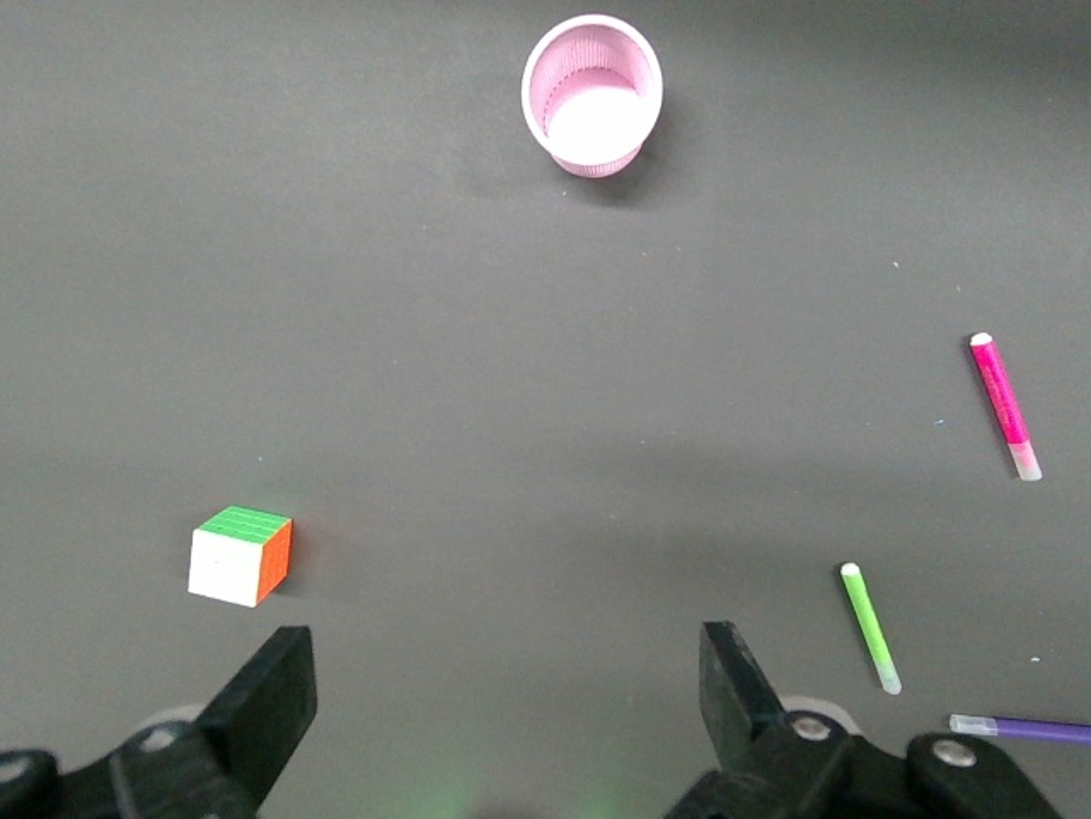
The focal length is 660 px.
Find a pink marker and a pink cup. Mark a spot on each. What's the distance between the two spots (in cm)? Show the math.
Pink marker: at (982, 348), depth ≈ 52.3 cm
Pink cup: at (592, 77), depth ≈ 50.0 cm
Gap in the image plane ≈ 37.4 cm
Depth gap = 52.3 − 50.0 = 2.3 cm
Distance = √(gap in the image plane² + depth gap²) = √(37.4² + 2.3²) = 37.5 cm
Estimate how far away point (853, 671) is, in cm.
59.9
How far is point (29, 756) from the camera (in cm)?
10.1
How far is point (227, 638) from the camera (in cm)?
64.1
